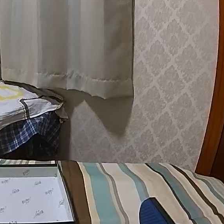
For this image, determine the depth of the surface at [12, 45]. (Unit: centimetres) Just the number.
123.7
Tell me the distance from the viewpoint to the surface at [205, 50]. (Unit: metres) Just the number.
0.843
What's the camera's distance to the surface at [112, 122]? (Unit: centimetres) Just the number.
110.8
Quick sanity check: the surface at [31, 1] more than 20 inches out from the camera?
Yes.
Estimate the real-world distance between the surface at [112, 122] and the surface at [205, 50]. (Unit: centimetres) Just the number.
52.7
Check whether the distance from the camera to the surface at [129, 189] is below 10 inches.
No.
